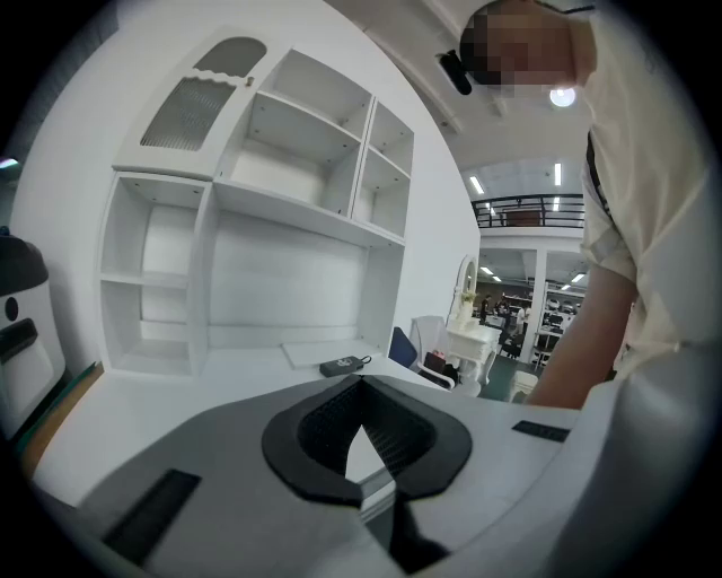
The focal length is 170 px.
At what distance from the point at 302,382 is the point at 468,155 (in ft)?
19.44

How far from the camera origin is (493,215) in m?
3.52

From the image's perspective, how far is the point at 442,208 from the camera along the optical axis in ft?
4.43

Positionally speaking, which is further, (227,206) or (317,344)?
(317,344)

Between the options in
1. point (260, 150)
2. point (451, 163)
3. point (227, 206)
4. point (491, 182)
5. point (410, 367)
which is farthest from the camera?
point (491, 182)

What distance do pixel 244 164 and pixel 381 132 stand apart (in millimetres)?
707

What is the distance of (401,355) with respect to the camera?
1.11 meters

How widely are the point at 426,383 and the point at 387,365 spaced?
0.18m

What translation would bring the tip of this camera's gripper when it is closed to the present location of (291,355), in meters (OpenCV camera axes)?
(-0.272, 0.196, 0.484)

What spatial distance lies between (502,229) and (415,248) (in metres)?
3.69

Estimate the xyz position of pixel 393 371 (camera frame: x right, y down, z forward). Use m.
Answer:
(0.125, 0.327, 0.626)

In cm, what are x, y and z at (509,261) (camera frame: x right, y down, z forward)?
(475.1, -90.2, 441.9)

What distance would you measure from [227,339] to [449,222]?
182.9 cm

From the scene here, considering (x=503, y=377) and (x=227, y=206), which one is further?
(x=503, y=377)

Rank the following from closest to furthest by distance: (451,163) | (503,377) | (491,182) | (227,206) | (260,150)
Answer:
(227,206) < (260,150) < (451,163) < (503,377) < (491,182)

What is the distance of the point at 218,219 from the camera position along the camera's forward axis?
457mm

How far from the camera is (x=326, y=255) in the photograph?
2.525ft

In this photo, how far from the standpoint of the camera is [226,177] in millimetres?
406

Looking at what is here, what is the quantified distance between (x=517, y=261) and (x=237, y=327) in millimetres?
6529

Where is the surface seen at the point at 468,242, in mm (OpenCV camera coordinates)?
(1304, -576, 1831)

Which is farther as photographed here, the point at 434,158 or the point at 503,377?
the point at 503,377

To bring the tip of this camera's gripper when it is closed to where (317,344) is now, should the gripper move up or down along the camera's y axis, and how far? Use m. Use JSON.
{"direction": "down", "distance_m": 0.198}

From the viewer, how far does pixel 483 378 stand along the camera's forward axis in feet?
6.04

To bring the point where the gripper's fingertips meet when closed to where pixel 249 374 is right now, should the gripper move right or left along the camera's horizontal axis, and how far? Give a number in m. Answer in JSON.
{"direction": "left", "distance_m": 0.350}

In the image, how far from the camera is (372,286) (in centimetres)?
86.2

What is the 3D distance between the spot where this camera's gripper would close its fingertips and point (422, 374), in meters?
1.28

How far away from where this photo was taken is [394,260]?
2.504ft
